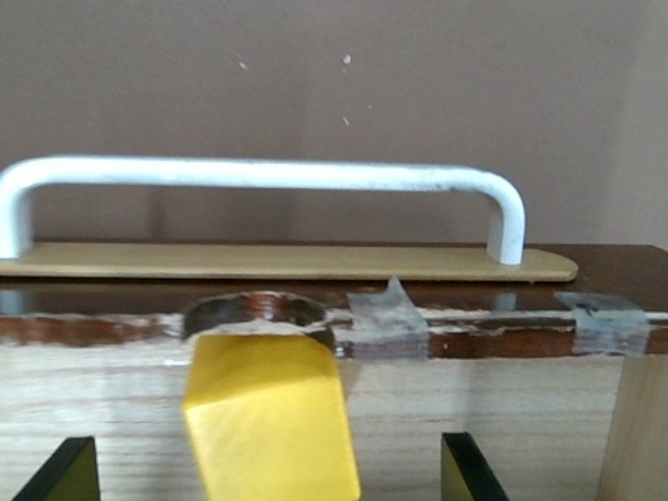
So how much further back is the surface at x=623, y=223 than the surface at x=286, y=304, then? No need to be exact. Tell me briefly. Approximately 192 mm.
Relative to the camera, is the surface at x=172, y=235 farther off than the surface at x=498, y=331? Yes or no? yes
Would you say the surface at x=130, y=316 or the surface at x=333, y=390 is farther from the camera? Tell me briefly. Probably the surface at x=333, y=390.
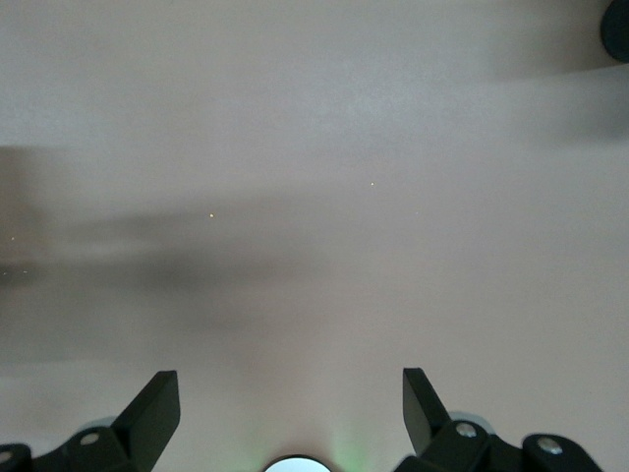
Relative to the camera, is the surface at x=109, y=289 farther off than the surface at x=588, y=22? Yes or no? yes
